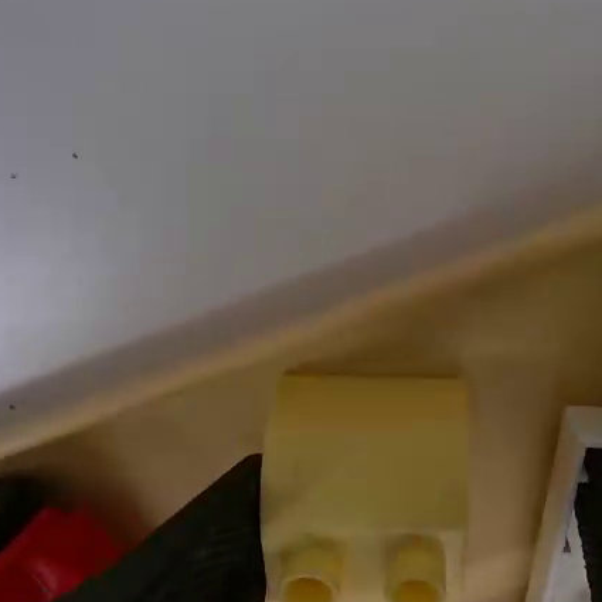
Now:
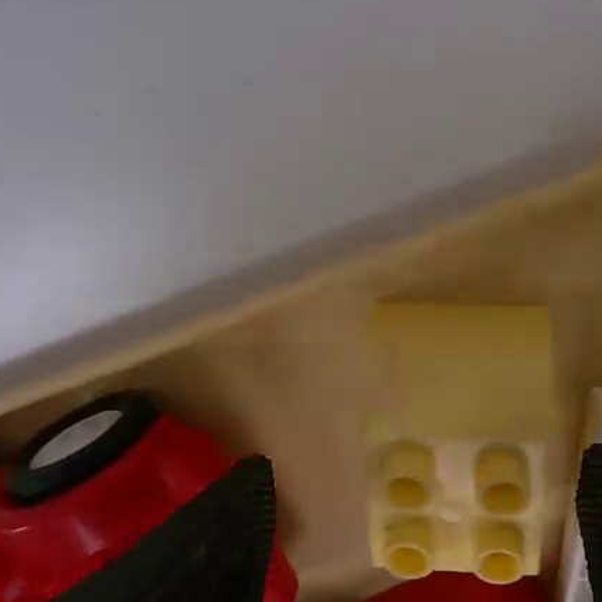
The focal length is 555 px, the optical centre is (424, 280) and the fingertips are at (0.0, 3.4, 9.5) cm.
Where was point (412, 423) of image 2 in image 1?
[316, 515]
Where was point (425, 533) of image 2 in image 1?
out of view
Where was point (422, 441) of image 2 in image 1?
[328, 534]
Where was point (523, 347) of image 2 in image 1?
[437, 426]
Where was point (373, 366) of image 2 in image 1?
[276, 449]
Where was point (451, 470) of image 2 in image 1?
[359, 569]
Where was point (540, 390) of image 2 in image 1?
[456, 473]
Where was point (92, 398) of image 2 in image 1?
out of view
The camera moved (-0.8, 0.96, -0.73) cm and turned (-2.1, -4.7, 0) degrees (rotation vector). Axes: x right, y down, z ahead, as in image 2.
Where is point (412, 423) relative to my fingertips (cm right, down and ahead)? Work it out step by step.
Same point in image 1: (316, 515)
Lens distortion: small
Corrected for the turn = (316, 515) rotated by (2.1, 4.7, 0) degrees = (364, 489)
Disparity in y = 489 - 423 = 66 px
Pixels from centre = 489 - 280 = 209 px
Depth = (focal length * move down - pixels from centre * move ahead) / disparity = (555 * 0.96 - 209 * (-0.73)) / 66 = (532.8 - (-152.57)) / 66 = 685.37 / 66 = 10.4 cm
Right of the camera = (x - centre x) * depth / focal length = (412 - 424) * 10.4 / 555 = -0.2 cm
Down from the camera = (y - centre y) * depth / focal length = (423 - 280) * 10.4 / 555 = 2.7 cm
From the fingertips = (right, down, depth) - fingertips = (-0.2, 2.7, 10.4) - (0.0, 3.4, 9.5) = (-0.2, -0.7, 0.9) cm
If I closed now, would that point be between the fingertips? maybe
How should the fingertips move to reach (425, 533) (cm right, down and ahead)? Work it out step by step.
Same point in image 1: out of view, so can't triangulate
Estimated depth: about 10.3 cm
Right of the camera = (x - centre x) * depth / focal length = (425 - 424) * 10.3 / 555 = 0.0 cm
Down from the camera = (y - centre y) * depth / focal length = (533 - 280) * 10.3 / 555 = 4.7 cm
From the fingertips = (right, down, depth) - fingertips = (0.0, 4.7, 10.3) - (0.0, 3.4, 9.5) = (0.0, 1.3, 0.8) cm
If I closed now, would that point be between the fingertips? maybe
